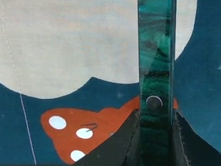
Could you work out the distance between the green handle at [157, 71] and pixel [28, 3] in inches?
2.4 in

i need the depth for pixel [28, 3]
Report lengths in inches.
5.0 in

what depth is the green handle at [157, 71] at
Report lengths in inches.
4.2 in

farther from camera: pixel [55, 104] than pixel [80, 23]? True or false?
true

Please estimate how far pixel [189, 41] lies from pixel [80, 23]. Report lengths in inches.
1.9 in

